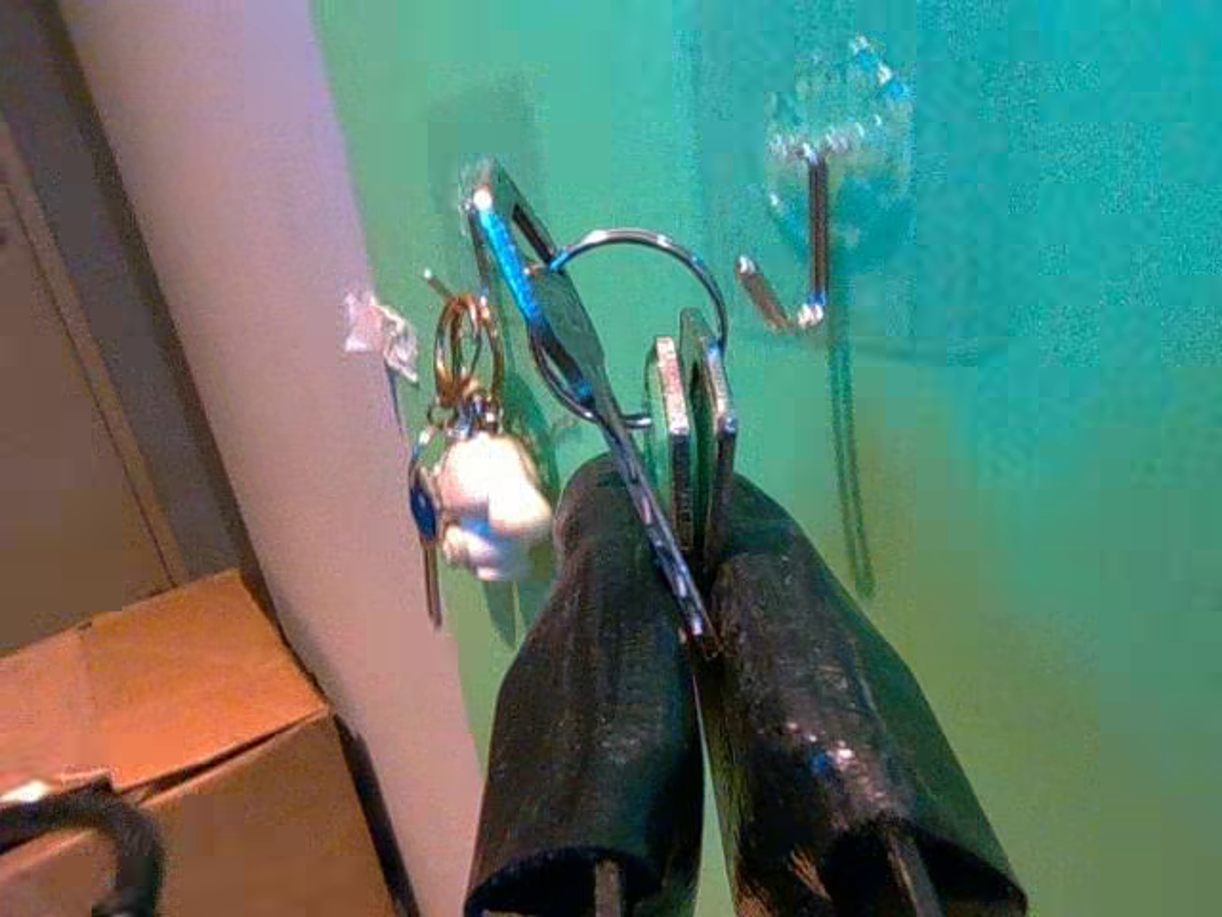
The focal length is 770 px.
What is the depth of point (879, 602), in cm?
13.2
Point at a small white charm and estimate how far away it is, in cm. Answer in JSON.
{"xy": [499, 514], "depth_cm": 19.6}
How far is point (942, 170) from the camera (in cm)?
10.1
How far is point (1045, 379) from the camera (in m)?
0.098
